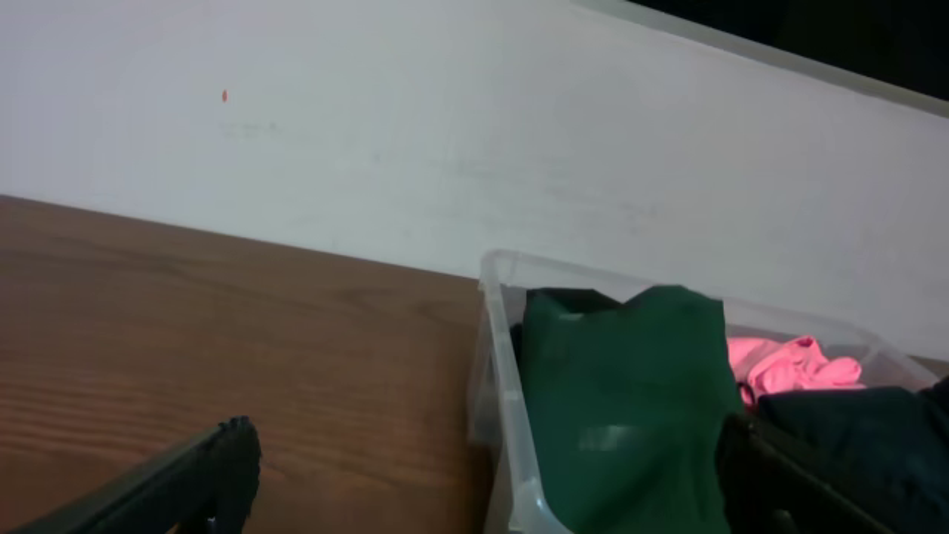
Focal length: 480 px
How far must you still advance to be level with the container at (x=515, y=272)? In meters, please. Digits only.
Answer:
0.298
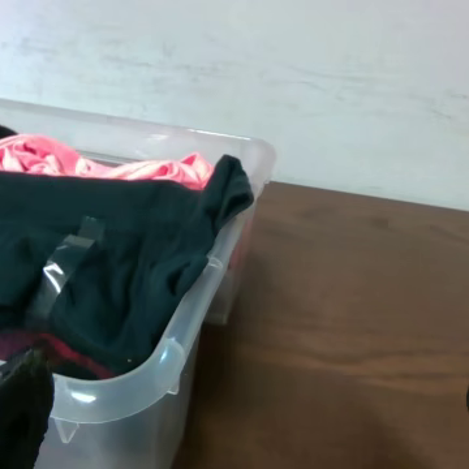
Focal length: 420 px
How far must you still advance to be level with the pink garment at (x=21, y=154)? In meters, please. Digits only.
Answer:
0.209
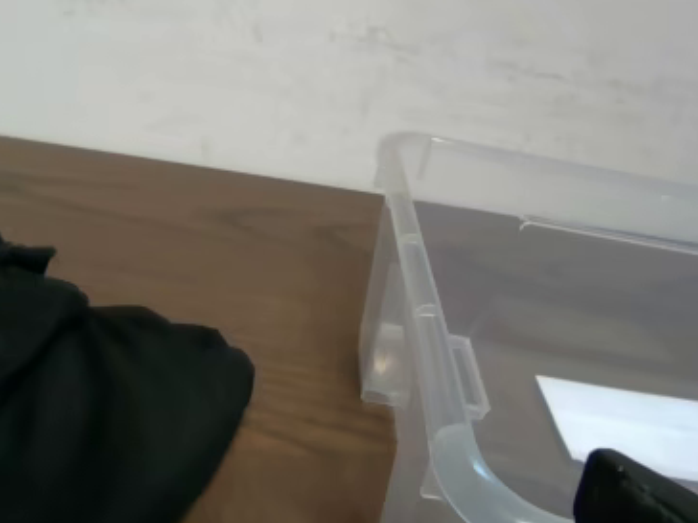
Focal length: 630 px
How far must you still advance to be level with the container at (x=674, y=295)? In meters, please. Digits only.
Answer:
0.277
